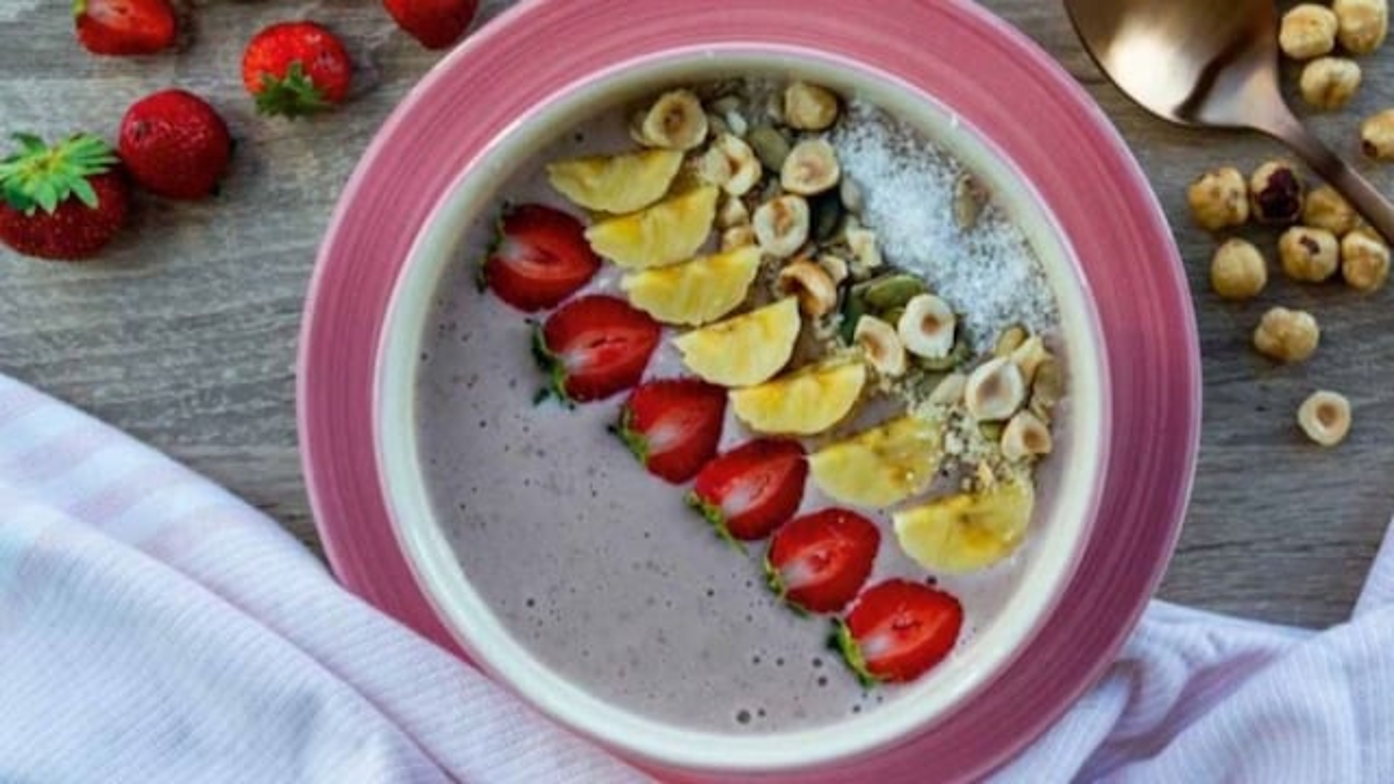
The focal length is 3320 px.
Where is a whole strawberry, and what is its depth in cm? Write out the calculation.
Location: (175, 144)
Opposite edges: (127, 109), (221, 179)
Size in pixels = sqrt((221 - 127)^2 + (179 - 109)^2) = 117 px
True size ≈ 2.7 cm
Distance = focal length * true size / size in pixels = 3320 * 2.7 / 117 = 76.6 cm
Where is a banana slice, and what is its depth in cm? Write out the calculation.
Location: (965, 528)
Opposite edges: (900, 547), (1033, 506)
Size in pixels = sqrt((1033 - 900)^2 + (547 - 506)^2) = 139 px
True size ≈ 3.0 cm
Distance = focal length * true size / size in pixels = 3320 * 3.0 / 139 = 71.7 cm
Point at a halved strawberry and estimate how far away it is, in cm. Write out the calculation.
Location: (898, 632)
Opposite edges: (844, 654), (961, 606)
Size in pixels = sqrt((961 - 844)^2 + (654 - 606)^2) = 126 px
True size ≈ 2.7 cm
Distance = focal length * true size / size in pixels = 3320 * 2.7 / 126 = 71.1 cm
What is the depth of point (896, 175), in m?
0.70
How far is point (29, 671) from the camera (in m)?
0.79
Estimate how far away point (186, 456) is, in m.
0.79
